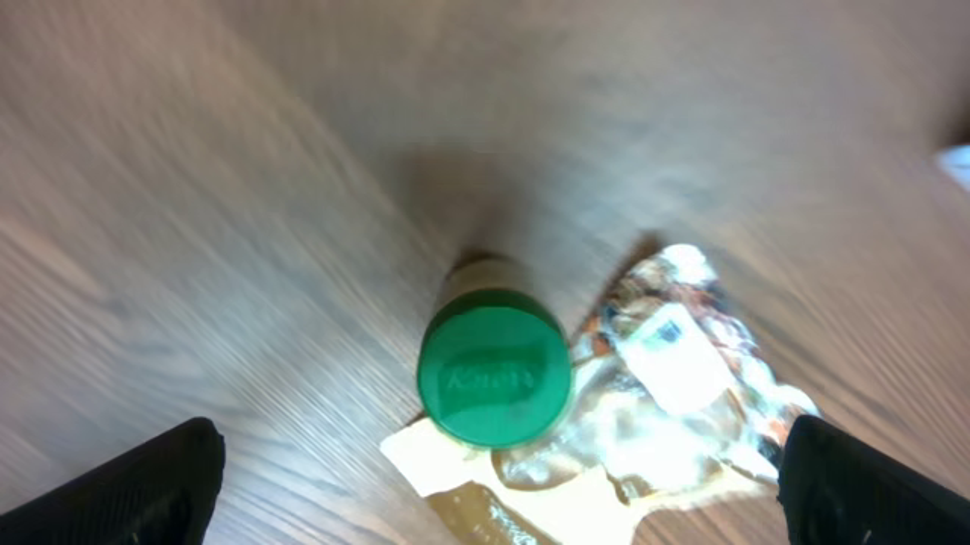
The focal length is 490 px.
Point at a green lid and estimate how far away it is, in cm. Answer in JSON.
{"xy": [493, 364], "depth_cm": 20.1}
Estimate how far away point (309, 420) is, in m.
0.303
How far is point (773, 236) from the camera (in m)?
0.273
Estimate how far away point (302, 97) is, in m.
0.256
